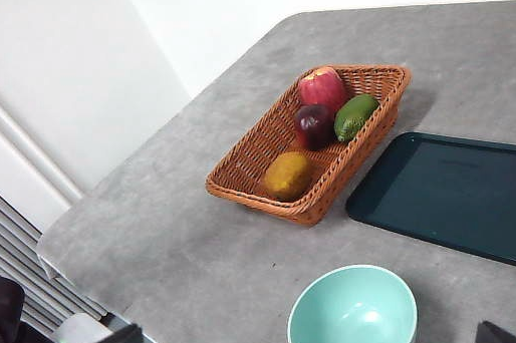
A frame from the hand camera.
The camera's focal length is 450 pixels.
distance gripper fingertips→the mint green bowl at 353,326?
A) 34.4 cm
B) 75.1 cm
A
